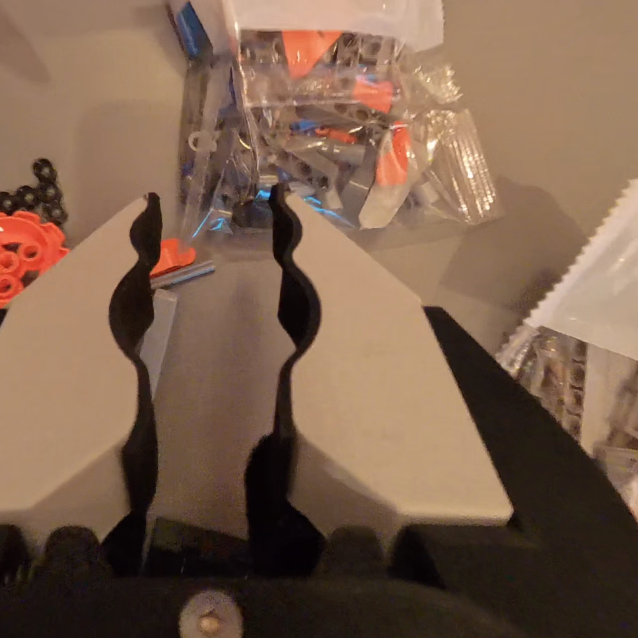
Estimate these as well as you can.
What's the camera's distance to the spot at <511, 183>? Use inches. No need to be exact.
Approximately 8 in.
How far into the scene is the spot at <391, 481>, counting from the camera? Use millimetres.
Estimated at 72 mm.
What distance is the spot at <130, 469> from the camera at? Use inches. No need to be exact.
Close to 3 in.
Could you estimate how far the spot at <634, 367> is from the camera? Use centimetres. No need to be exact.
About 19 cm from the camera.
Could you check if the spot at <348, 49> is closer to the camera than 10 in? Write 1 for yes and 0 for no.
1
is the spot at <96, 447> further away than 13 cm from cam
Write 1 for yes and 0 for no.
0
